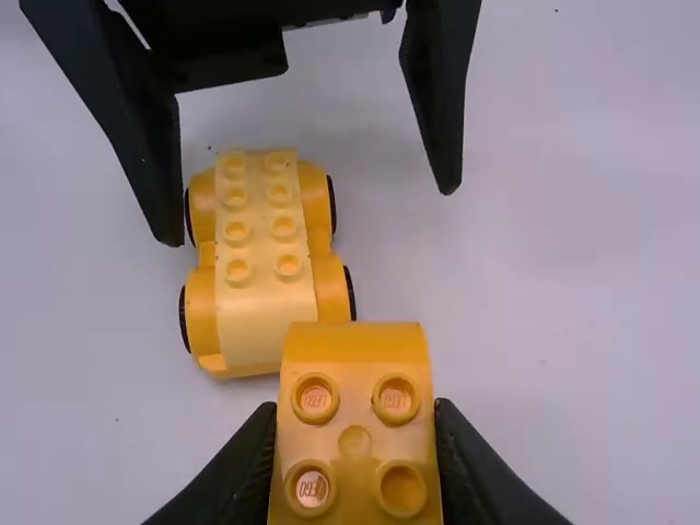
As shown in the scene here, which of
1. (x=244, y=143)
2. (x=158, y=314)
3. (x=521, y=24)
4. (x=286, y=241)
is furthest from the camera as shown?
(x=521, y=24)

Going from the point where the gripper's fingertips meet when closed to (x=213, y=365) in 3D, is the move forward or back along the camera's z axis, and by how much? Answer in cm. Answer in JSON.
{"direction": "forward", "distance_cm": 4.8}

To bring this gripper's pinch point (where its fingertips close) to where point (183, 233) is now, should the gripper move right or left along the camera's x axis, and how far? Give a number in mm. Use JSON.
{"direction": "left", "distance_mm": 58}

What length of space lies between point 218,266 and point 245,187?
0.03 m

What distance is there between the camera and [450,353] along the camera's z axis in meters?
0.17

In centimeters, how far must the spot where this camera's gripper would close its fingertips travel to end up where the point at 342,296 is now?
5.7

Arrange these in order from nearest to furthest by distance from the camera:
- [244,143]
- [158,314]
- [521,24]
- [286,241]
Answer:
[286,241] → [158,314] → [244,143] → [521,24]

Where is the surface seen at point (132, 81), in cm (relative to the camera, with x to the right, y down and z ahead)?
(-6.9, -5.9, 13.4)

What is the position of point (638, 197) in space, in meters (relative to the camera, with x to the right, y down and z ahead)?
(0.152, -0.037, 0.226)

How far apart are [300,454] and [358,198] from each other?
151mm

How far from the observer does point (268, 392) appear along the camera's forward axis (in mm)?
160

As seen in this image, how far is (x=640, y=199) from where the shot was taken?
225 millimetres

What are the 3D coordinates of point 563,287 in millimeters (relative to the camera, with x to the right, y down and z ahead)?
(96, 9, 192)

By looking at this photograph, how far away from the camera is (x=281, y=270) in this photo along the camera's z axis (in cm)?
14.0

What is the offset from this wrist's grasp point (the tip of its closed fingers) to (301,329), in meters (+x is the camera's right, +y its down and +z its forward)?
(-0.012, -0.021, 0.004)

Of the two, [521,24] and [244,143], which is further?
[521,24]

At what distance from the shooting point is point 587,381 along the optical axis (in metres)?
0.17

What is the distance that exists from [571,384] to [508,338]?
2.9 cm

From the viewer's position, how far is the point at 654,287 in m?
0.20

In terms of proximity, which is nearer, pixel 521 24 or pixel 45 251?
pixel 45 251

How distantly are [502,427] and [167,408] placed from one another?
12.2 centimetres

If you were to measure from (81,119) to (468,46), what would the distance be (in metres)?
0.21

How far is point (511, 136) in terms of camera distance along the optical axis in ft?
0.81

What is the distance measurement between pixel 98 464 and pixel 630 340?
209 mm

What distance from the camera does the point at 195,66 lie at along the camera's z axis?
6.67 inches

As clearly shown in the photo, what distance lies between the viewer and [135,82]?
0.14 m
